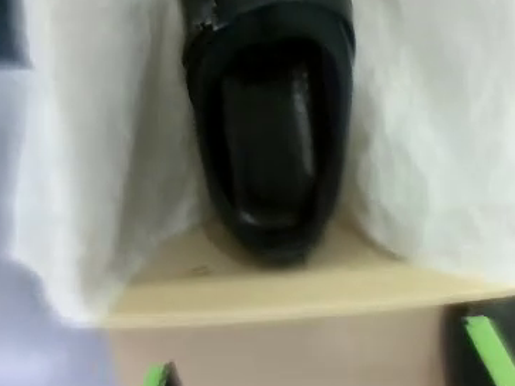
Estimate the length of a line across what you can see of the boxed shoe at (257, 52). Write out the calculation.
Actual size ≈ 7.5 cm
Endpoints: (183, 56), (353, 48)
Apparent size = √((353 - 183)² + (56 - 48)²) = 170 px
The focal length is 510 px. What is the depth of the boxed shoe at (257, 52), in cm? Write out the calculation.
Depth = focal length · actual size / apparent size = 510 · 7.5 / 170 = 22.5 cm
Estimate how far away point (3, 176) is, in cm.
114.0
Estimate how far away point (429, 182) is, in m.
0.239
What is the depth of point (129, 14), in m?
0.209
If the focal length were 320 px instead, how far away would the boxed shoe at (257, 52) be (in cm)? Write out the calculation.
Depth = focal length · actual size / apparent size = 320 · 7.5 / 170 = 14.1 cm
